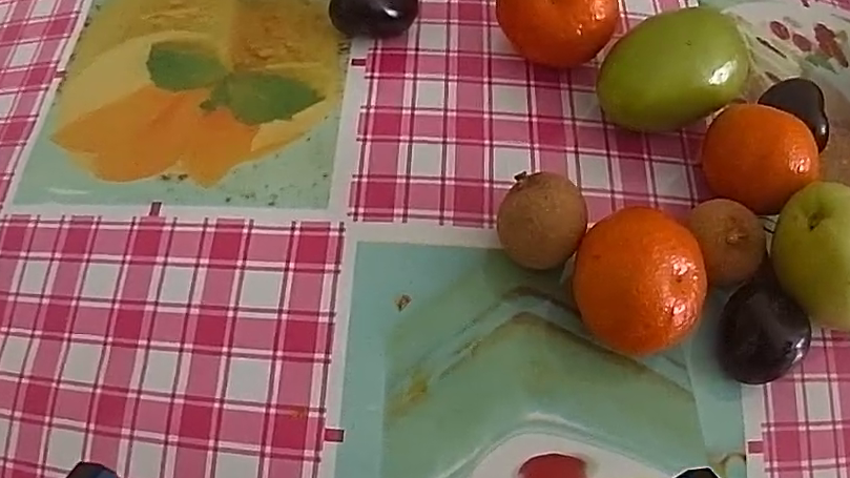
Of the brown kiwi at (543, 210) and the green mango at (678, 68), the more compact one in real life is the brown kiwi.
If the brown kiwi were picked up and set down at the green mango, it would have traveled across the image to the right.
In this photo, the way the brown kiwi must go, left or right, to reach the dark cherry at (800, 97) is right.
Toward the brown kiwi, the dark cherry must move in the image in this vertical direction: down.
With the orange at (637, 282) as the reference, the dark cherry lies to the right in the picture.
